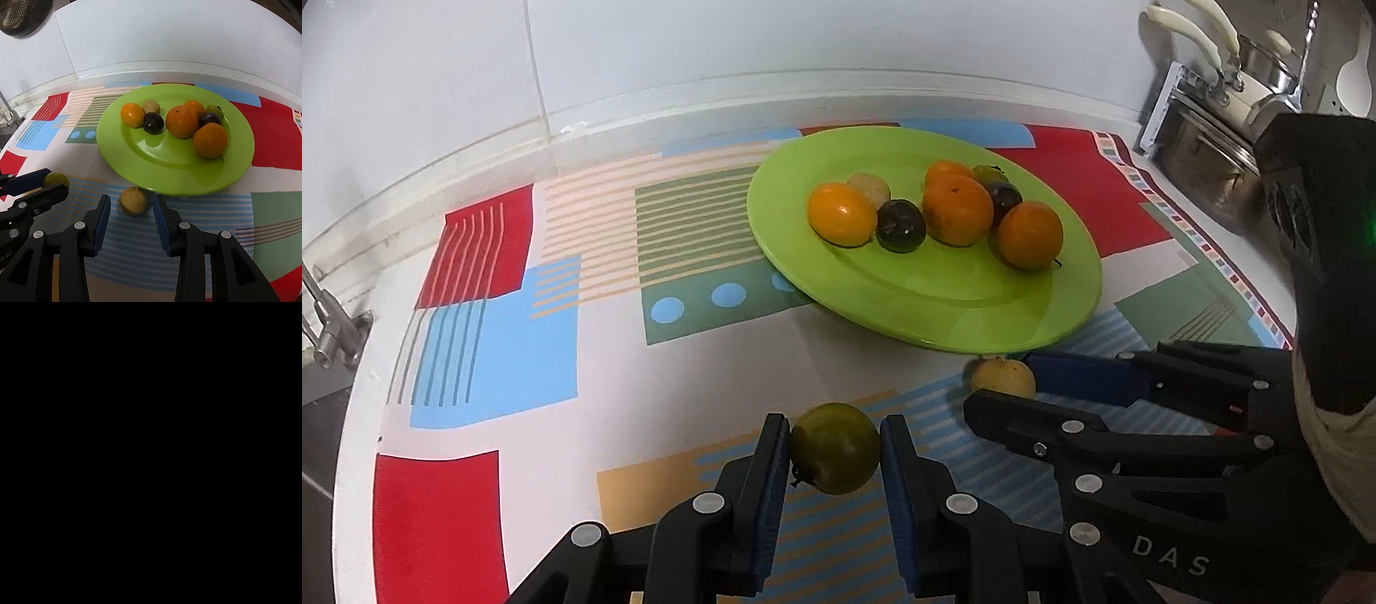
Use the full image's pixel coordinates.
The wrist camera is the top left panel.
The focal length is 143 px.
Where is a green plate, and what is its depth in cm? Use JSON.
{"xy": [152, 172], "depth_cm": 14.2}
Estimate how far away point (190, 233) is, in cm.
6.8
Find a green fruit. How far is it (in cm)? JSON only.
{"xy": [57, 178], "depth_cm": 12.7}
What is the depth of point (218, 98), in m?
0.198
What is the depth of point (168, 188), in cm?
12.4
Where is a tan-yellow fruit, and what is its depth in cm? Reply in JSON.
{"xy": [133, 201], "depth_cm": 11.8}
